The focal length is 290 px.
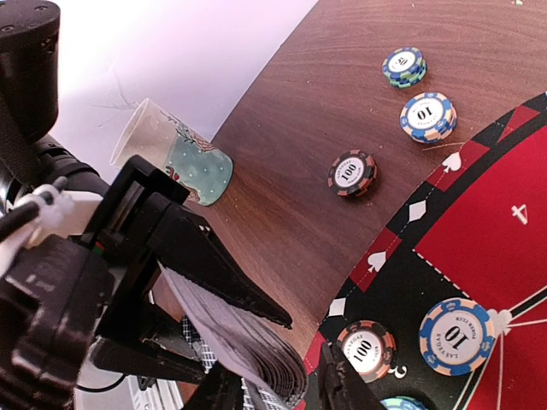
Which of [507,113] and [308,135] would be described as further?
[308,135]

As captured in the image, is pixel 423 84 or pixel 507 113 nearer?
pixel 507 113

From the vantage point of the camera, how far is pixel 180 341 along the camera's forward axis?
5.53 inches

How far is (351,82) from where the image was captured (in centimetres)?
27.8

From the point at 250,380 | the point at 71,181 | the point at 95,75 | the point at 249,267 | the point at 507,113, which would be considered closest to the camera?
the point at 250,380

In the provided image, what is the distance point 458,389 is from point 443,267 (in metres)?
0.072

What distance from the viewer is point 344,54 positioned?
1.014ft

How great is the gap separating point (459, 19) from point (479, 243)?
22.0 cm

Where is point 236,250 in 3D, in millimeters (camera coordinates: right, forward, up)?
(-43, 296, -49)

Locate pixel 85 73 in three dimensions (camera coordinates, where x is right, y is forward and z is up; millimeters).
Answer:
(-318, 373, 214)

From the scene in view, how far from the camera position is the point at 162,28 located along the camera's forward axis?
39.0cm

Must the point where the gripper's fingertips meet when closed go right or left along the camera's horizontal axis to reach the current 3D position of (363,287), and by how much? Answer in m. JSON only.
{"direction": "right", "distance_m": 0.055}

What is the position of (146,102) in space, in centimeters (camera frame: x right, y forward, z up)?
(-14.7, 28.9, 11.2)

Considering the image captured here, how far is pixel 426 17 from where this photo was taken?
0.774ft

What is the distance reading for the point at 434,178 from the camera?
173mm

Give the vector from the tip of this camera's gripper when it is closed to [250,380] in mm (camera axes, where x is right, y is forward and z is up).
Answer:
(-11, -9, -4)

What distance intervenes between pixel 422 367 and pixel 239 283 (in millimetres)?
114

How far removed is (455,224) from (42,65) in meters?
0.227

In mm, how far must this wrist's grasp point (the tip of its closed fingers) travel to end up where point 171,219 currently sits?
67

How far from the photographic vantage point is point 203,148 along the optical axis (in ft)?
1.113

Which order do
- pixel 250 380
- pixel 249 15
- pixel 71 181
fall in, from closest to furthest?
pixel 250 380
pixel 71 181
pixel 249 15

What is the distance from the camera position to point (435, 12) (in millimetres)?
229

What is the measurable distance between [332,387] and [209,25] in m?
0.507

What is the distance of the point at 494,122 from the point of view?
15.3 cm

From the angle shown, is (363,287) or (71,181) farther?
(363,287)

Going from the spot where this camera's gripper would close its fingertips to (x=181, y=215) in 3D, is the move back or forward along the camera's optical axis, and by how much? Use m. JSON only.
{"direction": "forward", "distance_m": 0.017}

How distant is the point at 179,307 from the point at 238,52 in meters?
0.412
